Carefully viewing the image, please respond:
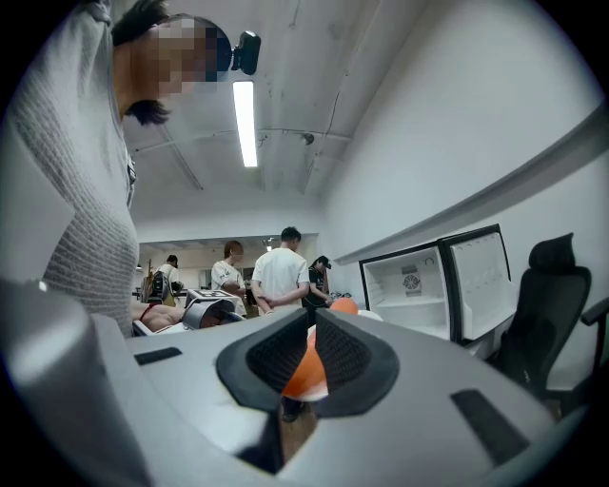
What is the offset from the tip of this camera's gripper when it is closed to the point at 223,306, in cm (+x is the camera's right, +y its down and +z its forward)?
(-10.1, 3.3, 5.3)

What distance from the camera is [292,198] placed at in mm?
3143

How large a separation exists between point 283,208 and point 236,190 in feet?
3.688

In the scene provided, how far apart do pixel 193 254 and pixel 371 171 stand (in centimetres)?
530.8

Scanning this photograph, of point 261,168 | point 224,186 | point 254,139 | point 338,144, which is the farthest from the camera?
point 224,186

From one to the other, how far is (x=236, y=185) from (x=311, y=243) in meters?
2.197

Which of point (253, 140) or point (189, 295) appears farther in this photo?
point (253, 140)

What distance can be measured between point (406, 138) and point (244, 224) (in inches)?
114.24

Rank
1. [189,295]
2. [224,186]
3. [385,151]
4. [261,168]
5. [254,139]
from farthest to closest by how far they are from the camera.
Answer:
1. [224,186]
2. [261,168]
3. [254,139]
4. [385,151]
5. [189,295]

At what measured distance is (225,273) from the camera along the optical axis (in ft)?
5.607

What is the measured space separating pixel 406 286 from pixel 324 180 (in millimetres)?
2616

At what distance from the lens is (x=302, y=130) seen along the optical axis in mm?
1642

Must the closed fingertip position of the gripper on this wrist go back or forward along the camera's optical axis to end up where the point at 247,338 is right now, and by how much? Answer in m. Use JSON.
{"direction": "back", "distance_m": 0.046}

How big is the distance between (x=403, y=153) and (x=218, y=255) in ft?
16.653

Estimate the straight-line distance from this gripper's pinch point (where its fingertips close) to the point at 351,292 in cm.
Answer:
255.8

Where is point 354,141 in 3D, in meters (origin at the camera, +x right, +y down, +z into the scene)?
(0.685, -1.435, 1.785)

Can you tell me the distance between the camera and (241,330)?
0.067m

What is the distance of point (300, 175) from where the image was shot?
9.261 ft

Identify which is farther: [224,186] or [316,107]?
[224,186]

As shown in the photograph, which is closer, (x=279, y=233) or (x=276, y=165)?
(x=276, y=165)

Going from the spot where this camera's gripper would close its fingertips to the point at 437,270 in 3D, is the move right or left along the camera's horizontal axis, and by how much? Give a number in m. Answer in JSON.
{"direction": "right", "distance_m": 0.691}

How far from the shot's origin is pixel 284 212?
9.919ft

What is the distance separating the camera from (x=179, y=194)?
2576mm

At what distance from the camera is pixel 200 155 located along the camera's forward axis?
192.0 centimetres

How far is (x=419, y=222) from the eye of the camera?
1.044 meters

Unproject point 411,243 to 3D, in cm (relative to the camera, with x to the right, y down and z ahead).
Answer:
(102.9, 2.8, 123.6)

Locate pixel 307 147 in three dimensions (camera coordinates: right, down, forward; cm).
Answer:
(1.2, -153.2, 214.3)
